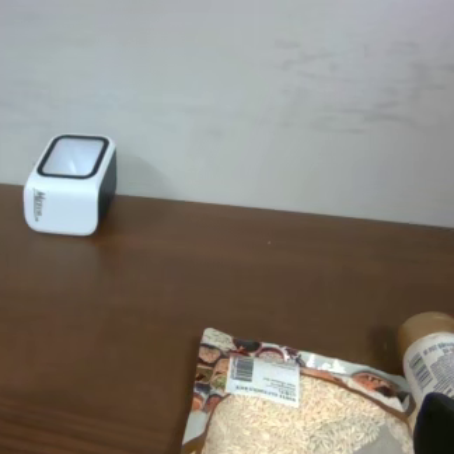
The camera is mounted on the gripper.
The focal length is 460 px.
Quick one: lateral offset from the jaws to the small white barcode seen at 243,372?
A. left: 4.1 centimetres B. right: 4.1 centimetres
B.
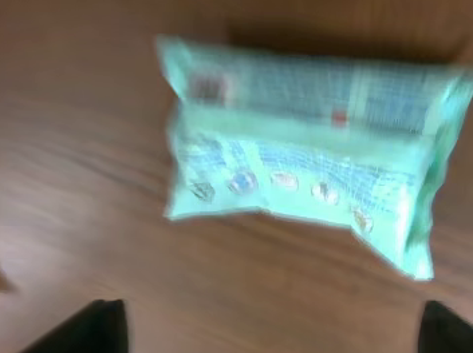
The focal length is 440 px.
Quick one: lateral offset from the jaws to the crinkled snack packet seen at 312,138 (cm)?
Right: 2.0 centimetres.
